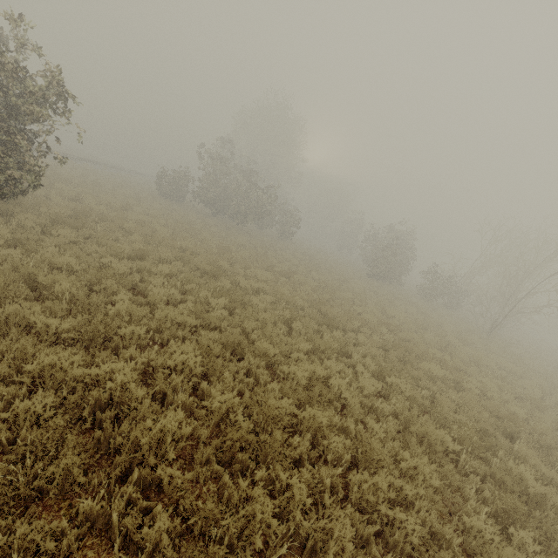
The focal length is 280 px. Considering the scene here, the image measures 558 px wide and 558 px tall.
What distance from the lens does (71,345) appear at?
5.18 meters

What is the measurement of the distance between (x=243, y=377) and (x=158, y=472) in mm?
2703

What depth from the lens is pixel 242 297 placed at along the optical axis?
32.0 feet

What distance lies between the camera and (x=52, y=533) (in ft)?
9.00

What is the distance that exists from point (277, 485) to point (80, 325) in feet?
16.3

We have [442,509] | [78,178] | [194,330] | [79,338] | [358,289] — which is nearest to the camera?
[442,509]

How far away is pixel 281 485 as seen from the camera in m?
3.88

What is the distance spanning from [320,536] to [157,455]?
91.2 inches

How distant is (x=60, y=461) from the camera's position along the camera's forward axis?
292cm

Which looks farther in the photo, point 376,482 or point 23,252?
point 23,252

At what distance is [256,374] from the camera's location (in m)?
6.15

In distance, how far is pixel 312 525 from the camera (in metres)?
3.25

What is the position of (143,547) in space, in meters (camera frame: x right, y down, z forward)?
(-1.35, 2.67, 2.77)

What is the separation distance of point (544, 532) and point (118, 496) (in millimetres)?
6646

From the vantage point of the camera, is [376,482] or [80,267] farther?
[80,267]

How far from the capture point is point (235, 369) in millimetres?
5812

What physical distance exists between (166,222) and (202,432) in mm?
15694

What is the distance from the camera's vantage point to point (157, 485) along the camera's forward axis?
349cm

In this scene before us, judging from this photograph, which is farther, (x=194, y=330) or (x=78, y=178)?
(x=78, y=178)

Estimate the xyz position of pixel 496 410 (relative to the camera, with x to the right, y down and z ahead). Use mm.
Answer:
(6774, 4086, 8688)

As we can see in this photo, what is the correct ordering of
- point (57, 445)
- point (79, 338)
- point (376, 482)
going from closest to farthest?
point (57, 445) < point (376, 482) < point (79, 338)

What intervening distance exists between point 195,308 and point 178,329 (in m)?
0.70

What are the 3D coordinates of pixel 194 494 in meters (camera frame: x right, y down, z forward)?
(-1.00, 2.58, 3.33)
